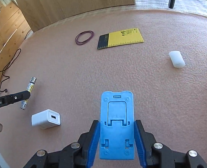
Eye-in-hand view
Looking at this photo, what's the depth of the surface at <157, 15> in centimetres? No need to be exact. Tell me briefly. It's roughly 24 centimeters from the lens.
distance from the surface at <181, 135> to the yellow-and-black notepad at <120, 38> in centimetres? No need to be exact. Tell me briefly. Roughly 21 centimeters in a straight line.
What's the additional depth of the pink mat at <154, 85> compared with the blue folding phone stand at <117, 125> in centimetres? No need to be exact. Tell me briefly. Just about 5 centimeters.
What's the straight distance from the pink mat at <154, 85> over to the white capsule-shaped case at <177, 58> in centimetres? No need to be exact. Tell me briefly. roughly 6 centimeters
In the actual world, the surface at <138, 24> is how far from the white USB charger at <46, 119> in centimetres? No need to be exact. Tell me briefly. Straight line: 27 centimeters.
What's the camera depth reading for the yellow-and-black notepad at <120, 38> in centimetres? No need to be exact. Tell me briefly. 24 centimeters from the camera.
